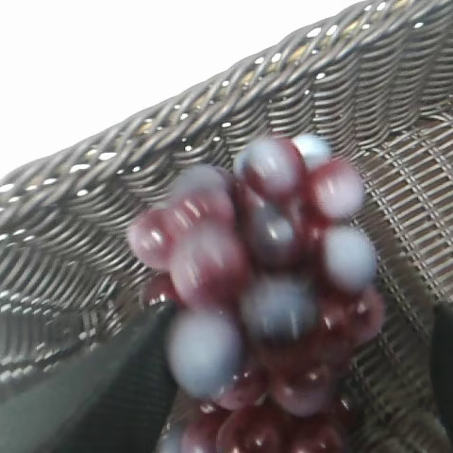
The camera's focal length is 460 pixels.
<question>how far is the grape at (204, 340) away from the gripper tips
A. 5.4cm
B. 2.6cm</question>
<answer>B.</answer>
